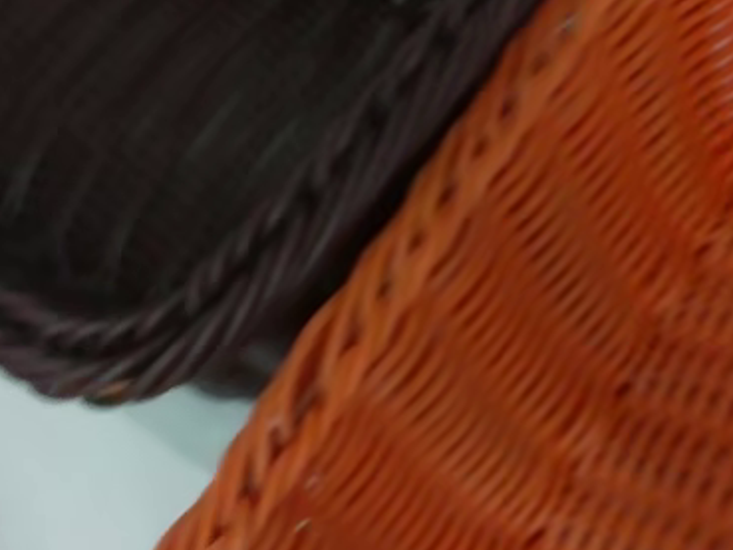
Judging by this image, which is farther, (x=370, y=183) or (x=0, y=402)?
(x=0, y=402)

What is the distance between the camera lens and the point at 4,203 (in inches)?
14.28

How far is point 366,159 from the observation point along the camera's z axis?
0.783ft

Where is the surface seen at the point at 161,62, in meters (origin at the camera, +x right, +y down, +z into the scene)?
(-0.064, -0.066, 0.379)

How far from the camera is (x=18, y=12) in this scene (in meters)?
0.404

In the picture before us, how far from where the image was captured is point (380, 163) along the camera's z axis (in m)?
0.239

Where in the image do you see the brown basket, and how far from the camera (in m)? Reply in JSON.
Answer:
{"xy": [140, 98], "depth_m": 0.374}

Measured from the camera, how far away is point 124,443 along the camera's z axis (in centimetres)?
31.8

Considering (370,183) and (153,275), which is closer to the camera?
(370,183)

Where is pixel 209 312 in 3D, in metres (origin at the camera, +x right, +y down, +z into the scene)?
(-0.030, 0.007, 0.227)

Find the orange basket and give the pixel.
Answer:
[674, 435]

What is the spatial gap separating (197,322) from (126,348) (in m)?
0.014

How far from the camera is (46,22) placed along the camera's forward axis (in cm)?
39.9

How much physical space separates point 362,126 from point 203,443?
111 millimetres

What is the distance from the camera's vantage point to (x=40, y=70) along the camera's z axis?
15.27 inches

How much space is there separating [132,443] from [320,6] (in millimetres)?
150

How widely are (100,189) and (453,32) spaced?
0.486 ft

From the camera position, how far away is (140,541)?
0.992ft
